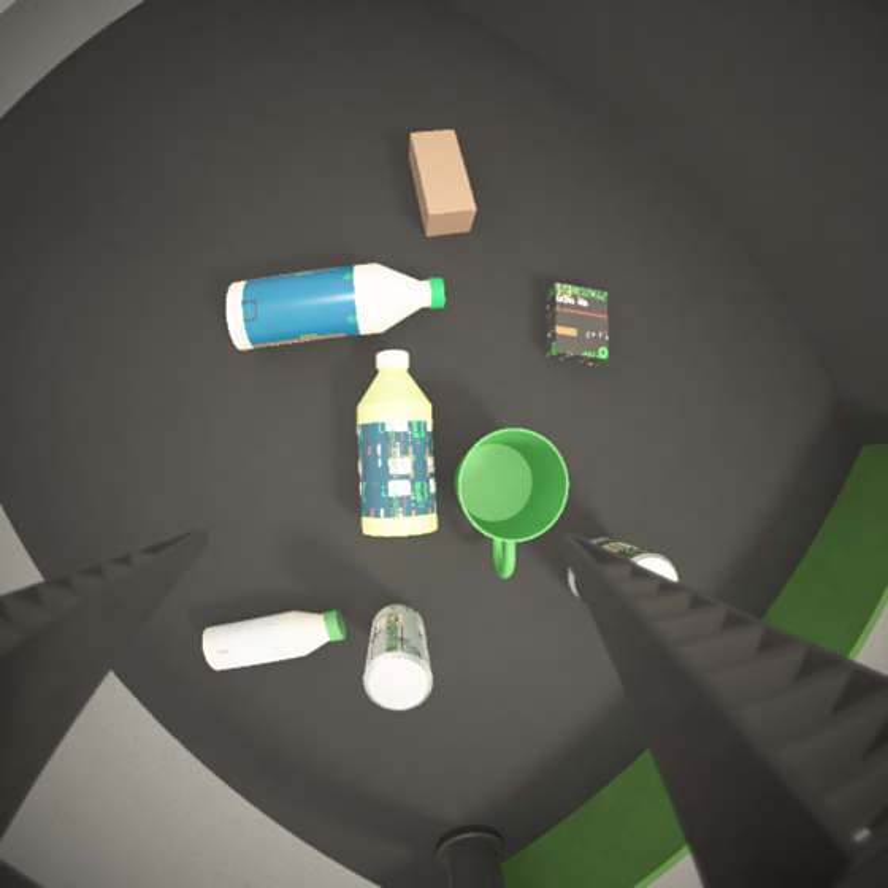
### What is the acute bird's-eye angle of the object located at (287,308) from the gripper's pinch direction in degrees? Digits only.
6

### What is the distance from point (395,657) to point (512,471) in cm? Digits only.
22.3

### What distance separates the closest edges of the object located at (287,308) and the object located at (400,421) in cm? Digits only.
2.4

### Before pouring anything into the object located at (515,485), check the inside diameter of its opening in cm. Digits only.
9.2

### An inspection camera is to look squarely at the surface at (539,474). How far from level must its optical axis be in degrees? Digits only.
5

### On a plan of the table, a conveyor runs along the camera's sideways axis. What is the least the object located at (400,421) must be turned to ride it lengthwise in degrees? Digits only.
87

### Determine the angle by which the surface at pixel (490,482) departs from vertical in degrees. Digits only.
90

